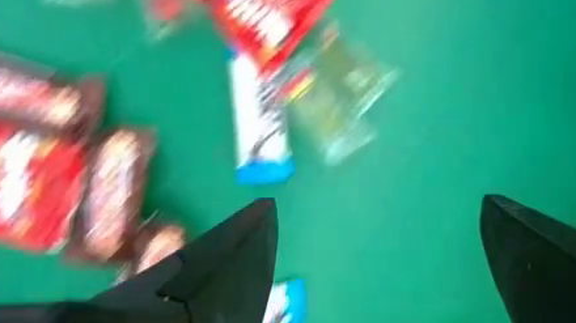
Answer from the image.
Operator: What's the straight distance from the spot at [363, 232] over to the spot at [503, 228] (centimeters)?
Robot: 22.5
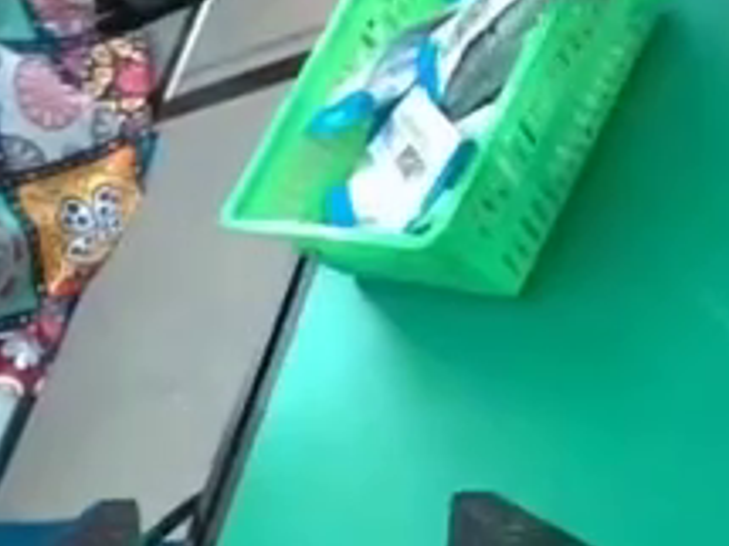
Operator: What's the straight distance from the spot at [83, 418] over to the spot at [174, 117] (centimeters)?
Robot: 79.3
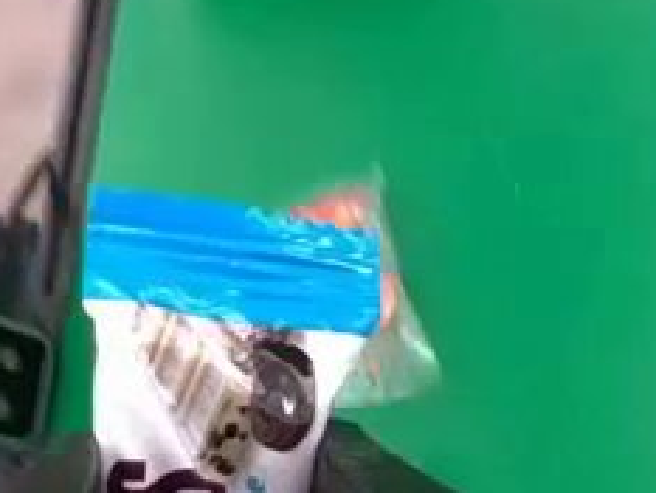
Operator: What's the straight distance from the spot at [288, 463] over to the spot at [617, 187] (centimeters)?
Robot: 22.1
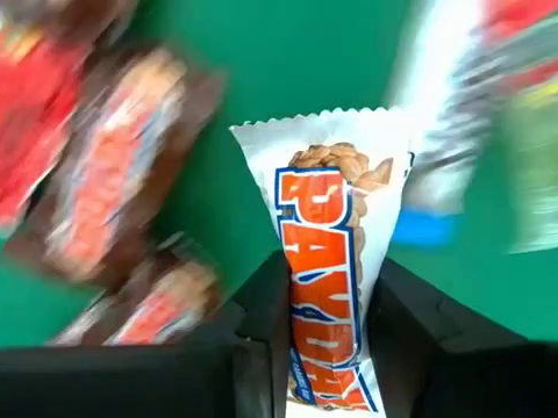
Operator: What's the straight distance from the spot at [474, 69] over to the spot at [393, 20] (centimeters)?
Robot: 2.9
